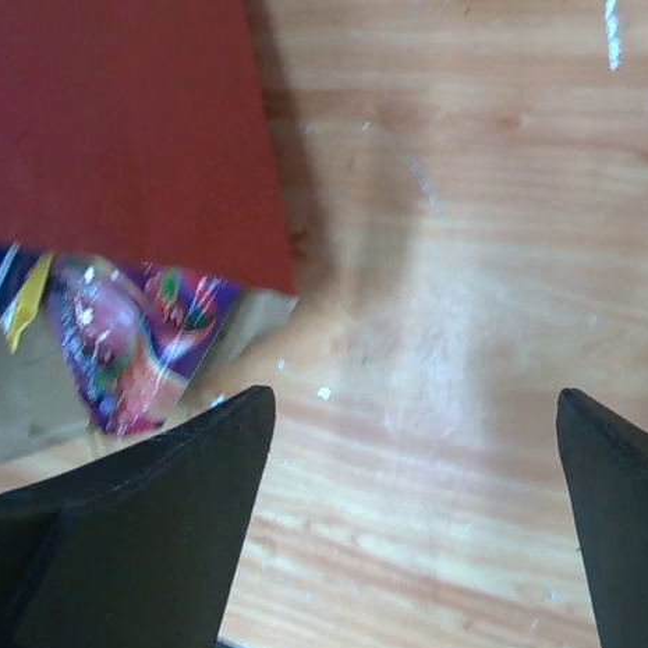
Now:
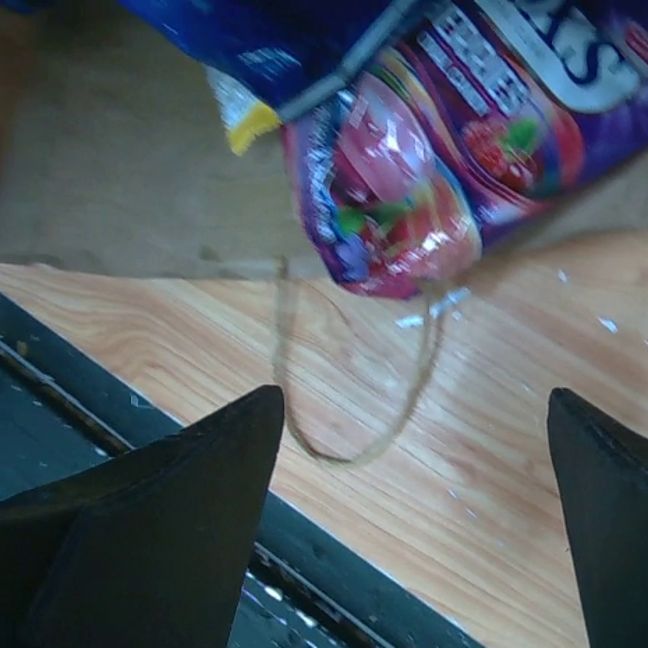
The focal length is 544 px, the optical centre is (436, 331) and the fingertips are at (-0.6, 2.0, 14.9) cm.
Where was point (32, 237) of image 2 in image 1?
out of view
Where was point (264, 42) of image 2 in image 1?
out of view
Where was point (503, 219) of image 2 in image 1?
[180, 353]
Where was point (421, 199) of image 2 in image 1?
[132, 351]
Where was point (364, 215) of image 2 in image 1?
[109, 371]
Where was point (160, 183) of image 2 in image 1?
out of view
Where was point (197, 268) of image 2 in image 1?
[29, 444]
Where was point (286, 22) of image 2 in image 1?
out of view
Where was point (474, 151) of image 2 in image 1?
[153, 303]
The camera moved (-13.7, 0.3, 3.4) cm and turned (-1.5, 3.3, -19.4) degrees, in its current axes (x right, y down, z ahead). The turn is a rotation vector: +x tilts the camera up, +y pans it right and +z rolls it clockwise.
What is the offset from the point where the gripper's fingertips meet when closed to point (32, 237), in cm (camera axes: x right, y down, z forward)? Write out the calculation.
Match in image 1: out of view, so can't triangulate
Depth ≈ 23.7 cm
Right of the camera ≈ -17.9 cm
Down from the camera ≈ -4.1 cm
Offset = (right, down, depth) − fingertips = (-17.9, -4.1, 23.7) − (-0.6, 2.0, 14.9) = (-17.3, -6.1, 8.8) cm
Is that point where the fingertips would close? no
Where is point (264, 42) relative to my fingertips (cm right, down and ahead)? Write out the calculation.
Match in image 1: out of view, so can't triangulate
Depth ≈ 14.7 cm
Right of the camera = (x − centre x) × depth ÷ focal length = (264 − 436) × 14.7 ÷ 544 = -4.6 cm
Down from the camera = (y − centre y) × depth ÷ focal length = (42 − 331) × 14.7 ÷ 544 = -7.8 cm
Offset = (right, down, depth) − fingertips = (-4.6, -7.8, 14.7) − (-0.6, 2.0, 14.9) = (-4.0, -9.8, -0.2) cm
Is that point where the fingertips would close? no
